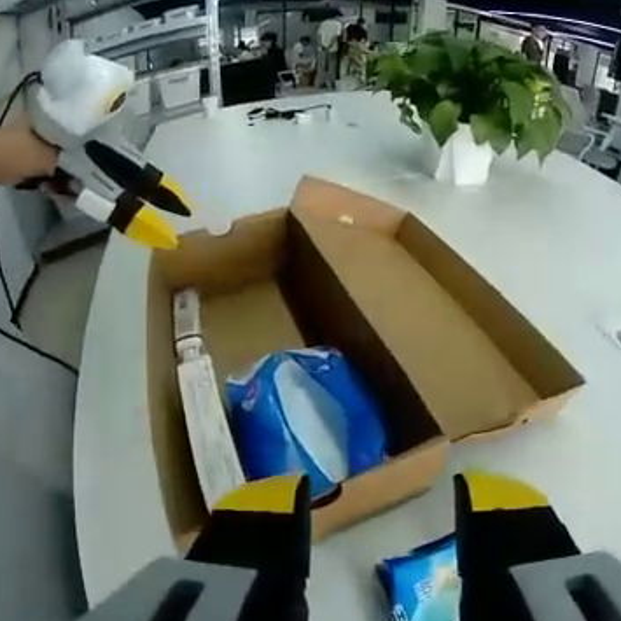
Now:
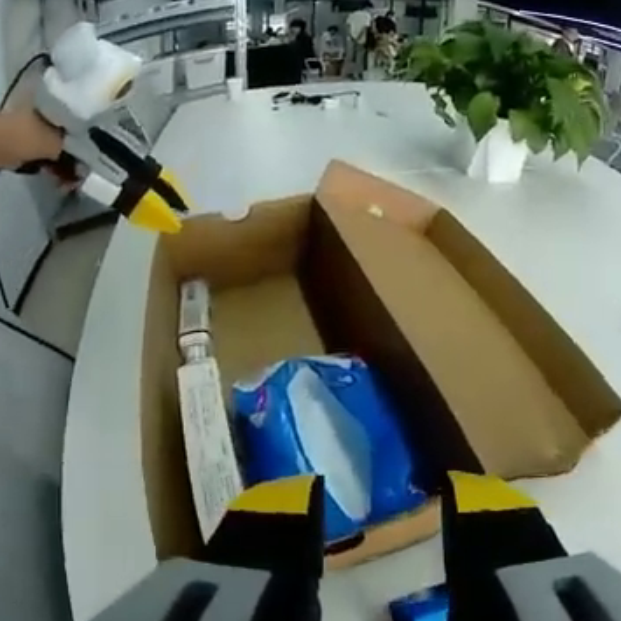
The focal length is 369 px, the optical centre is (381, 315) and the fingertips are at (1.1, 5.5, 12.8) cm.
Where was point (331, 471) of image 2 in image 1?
[314, 443]
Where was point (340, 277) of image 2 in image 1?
[316, 280]
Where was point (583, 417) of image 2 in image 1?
[543, 390]
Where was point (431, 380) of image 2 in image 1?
[397, 364]
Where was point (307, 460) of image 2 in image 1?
[293, 436]
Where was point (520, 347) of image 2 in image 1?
[482, 332]
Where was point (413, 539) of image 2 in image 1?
[394, 502]
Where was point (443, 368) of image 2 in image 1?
[409, 353]
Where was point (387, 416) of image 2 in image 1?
[361, 396]
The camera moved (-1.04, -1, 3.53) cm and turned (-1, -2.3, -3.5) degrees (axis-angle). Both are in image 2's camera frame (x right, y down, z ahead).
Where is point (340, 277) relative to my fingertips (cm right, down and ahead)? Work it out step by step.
Match in image 1: (316, 280)
Lens distortion: small
With the camera's turn undone = (316, 280) rotated by (1, 2.3, 3.5) degrees = (333, 270)
Parallax in x = 333 - 340 = -7 px, too small to triangulate
Depth by eye ~ 29.6 cm
Right of the camera = (x - centre x) * depth / focal length = (340 - 381) * 29.6 / 369 = -3.3 cm
Down from the camera = (y - centre y) * depth / focal length = (277 - 315) * 29.6 / 369 = -3.0 cm
Offset = (right, down, depth) - fingertips = (-3.3, -3.0, 29.6) - (1.1, 5.5, 12.8) = (-4.4, -8.5, 16.8) cm
Between the fingers? no
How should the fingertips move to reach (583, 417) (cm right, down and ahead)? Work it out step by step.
Match in image 1: (543, 390)
Lens distortion: too large to triangulate
Depth by eye ~ 25.2 cm
Right of the camera ~ 15.9 cm
Down from the camera ~ 8.1 cm
Offset = (right, down, depth) - fingertips = (15.9, 8.1, 25.2) - (1.1, 5.5, 12.8) = (14.8, 2.6, 12.4) cm
Between the fingers? no
